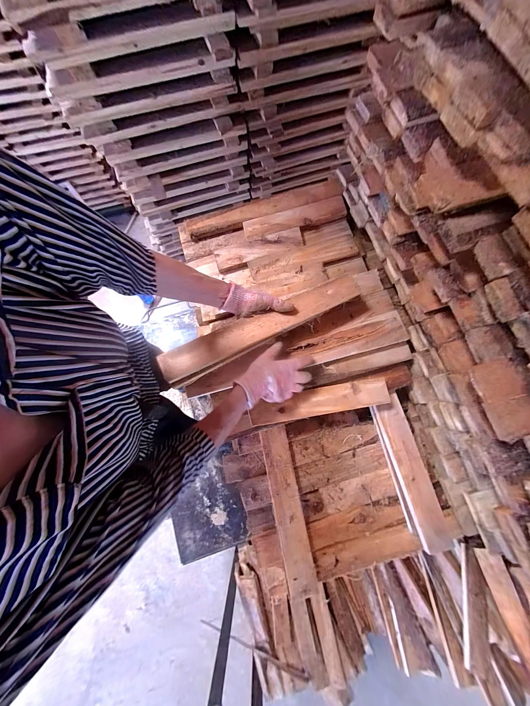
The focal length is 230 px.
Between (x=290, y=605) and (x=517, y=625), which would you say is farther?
(x=290, y=605)

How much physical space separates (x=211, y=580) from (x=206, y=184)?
8.269 feet

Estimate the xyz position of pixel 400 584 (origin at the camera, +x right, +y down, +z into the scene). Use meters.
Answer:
(0.564, 0.965, 0.953)

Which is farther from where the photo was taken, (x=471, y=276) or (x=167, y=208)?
(x=167, y=208)

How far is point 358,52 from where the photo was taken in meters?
0.71

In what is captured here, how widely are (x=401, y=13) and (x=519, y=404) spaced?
2.151 ft

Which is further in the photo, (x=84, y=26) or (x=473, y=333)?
(x=84, y=26)

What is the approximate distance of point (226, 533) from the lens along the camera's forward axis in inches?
43.95

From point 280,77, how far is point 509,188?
81.8 cm

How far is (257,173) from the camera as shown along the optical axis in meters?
1.00

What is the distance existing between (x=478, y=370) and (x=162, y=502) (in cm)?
53.5

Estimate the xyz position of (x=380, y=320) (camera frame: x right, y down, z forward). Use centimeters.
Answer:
(29.3, -8.2, 57.9)

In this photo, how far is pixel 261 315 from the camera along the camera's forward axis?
51.8 centimetres

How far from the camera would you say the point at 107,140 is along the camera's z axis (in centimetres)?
75.0

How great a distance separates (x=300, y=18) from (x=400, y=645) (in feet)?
7.20

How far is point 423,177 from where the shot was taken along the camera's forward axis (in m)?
0.36

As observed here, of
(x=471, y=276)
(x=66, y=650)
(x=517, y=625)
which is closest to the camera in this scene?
(x=471, y=276)

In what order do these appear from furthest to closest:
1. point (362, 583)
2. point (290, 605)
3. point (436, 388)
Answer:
point (362, 583) → point (290, 605) → point (436, 388)

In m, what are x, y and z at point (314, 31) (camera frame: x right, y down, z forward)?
(0.139, -0.909, 0.645)

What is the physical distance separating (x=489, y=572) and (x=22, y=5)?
1.98 metres

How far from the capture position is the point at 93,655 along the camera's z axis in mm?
1553

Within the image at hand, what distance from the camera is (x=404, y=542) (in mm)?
563

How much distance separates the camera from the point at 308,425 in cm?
61.0
